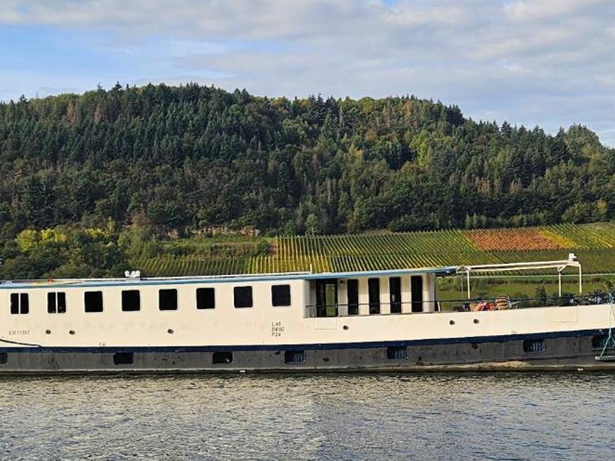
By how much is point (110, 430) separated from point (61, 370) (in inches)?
695

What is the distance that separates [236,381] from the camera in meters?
44.4

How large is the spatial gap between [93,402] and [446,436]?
1488 cm

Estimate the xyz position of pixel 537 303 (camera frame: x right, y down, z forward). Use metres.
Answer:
(10.82, 3.47, 50.85)

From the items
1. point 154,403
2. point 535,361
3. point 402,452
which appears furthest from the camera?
point 535,361

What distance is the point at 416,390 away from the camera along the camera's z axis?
39895 mm

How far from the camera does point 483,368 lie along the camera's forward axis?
45.1 m

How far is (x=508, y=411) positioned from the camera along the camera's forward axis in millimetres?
33399

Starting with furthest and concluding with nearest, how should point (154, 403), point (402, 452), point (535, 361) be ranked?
point (535, 361), point (154, 403), point (402, 452)

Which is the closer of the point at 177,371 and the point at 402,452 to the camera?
the point at 402,452

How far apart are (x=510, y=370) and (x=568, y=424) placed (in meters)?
14.7

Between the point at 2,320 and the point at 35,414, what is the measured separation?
569 inches

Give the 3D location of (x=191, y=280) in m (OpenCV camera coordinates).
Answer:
(-5.15, 2.24, 47.62)

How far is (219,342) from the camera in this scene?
47132mm

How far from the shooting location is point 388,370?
46.1 meters

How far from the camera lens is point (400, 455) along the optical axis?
25756 mm

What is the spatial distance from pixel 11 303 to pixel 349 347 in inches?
612

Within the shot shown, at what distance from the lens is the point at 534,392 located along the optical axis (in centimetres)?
3843

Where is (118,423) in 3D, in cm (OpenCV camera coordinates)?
(-580, 595, 3252)

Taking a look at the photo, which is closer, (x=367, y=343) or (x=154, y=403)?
(x=154, y=403)

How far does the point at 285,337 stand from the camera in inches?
1841

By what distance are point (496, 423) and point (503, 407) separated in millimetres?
3532
